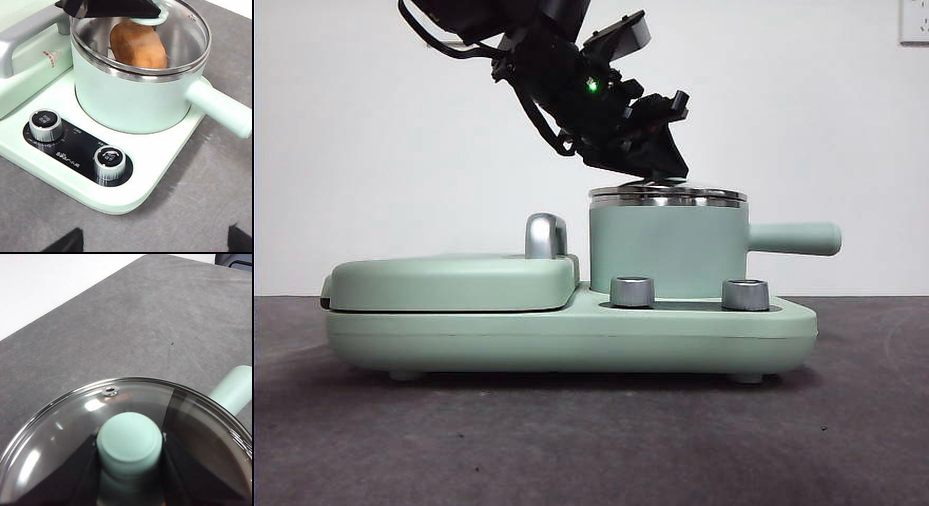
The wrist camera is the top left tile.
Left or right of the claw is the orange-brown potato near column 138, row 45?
Left.

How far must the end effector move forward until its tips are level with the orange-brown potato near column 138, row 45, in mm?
273 millimeters.

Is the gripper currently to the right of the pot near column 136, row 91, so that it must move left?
Yes.

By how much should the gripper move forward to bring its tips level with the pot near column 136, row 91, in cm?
22.8 centimeters.

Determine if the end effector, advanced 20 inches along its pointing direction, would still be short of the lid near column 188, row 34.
No.

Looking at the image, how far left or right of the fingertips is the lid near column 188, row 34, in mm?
40 millimeters to the right.

